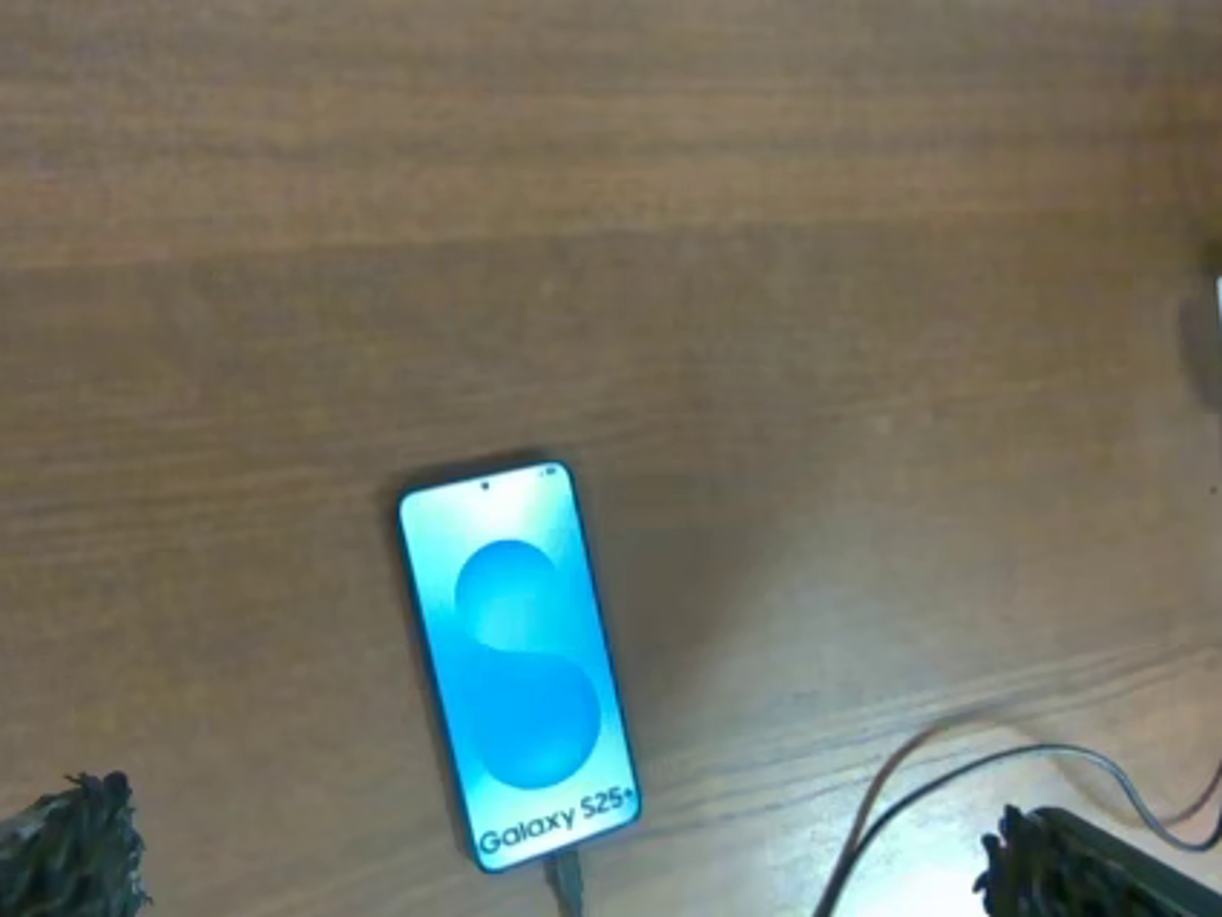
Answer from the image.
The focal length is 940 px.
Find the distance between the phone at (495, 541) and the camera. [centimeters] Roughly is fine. 38
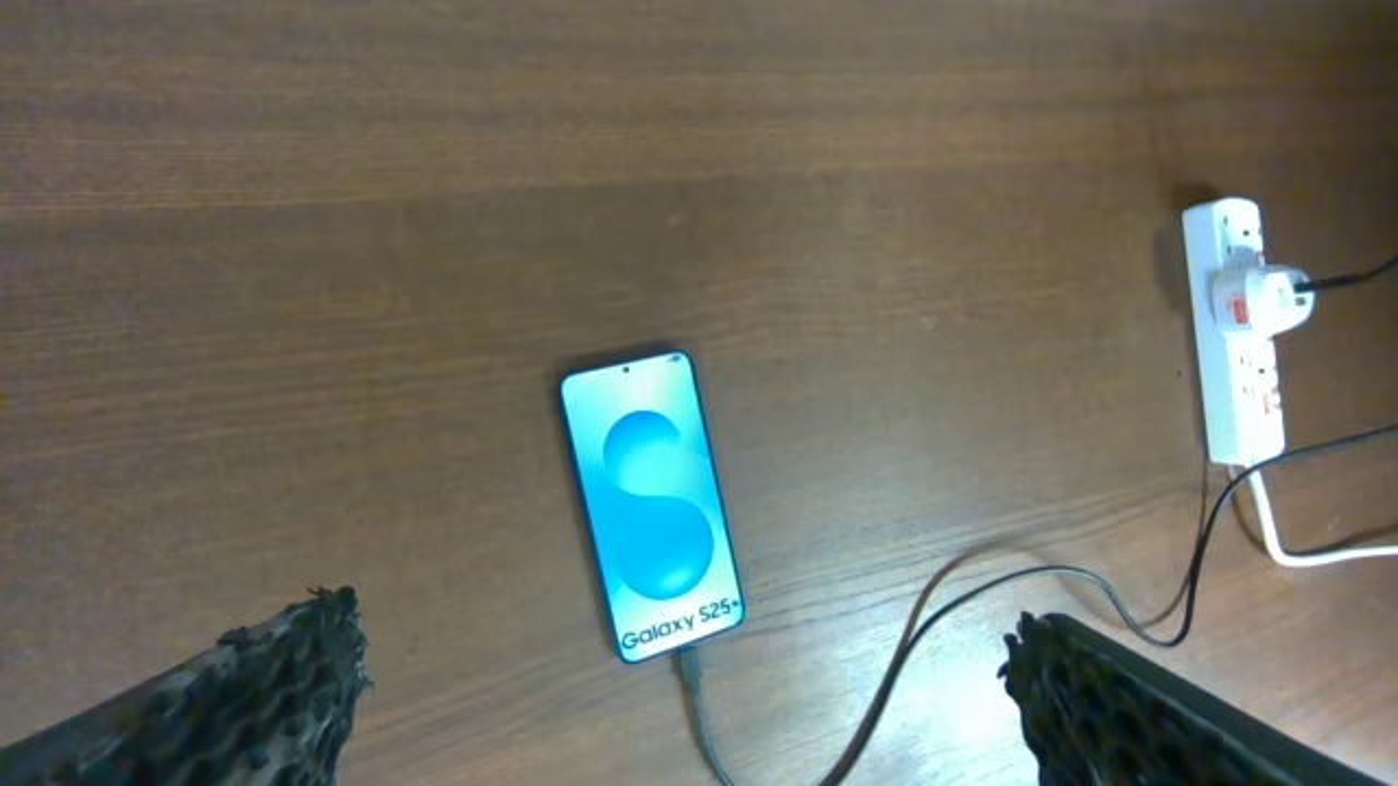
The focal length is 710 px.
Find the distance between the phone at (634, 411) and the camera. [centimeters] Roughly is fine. 38
